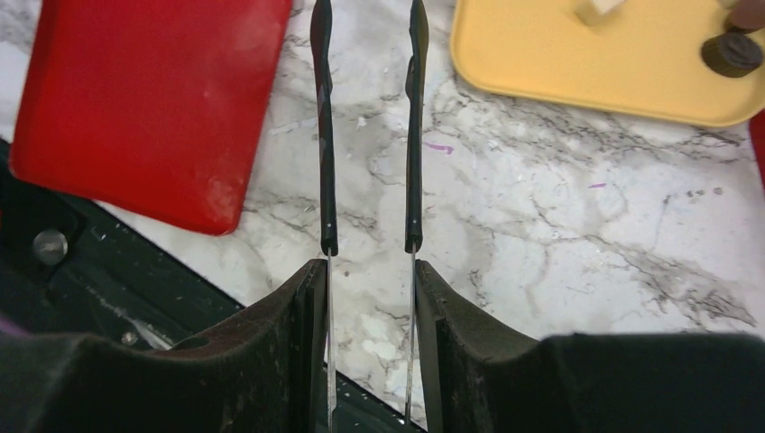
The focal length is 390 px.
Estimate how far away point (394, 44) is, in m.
0.298
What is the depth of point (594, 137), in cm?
28.7
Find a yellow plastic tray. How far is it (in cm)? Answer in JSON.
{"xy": [622, 67], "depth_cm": 28.0}
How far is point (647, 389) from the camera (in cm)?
3.1
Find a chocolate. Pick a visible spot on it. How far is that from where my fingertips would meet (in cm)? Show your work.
Where the fingertips would meet: pixel (370, 268), depth ≈ 14.9 cm
Chocolate: pixel (732, 53), depth ≈ 26.1 cm
Ahead = object depth − fingertip depth = 26.1 − 14.9 = 11.2 cm
Right of the fingertips ≈ 23.9 cm
Down from the fingertips ≈ -13.0 cm
Total distance = √(ahead² + right² + down²) = √(11.2² + 23.9² + (-13.0)²) = 29.4 cm
